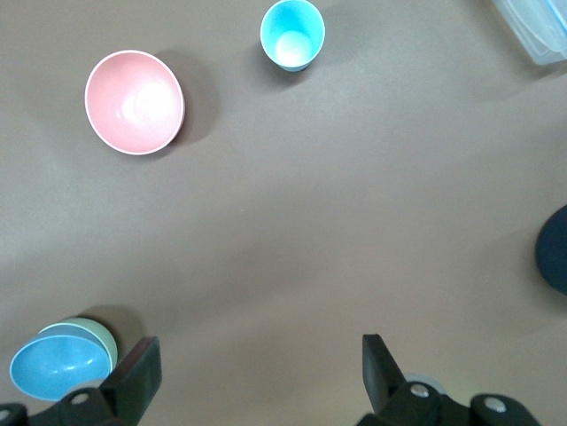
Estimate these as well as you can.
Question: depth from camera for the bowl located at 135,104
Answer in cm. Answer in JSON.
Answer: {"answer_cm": 49.4}

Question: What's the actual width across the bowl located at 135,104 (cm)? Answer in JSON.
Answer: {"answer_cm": 13.4}

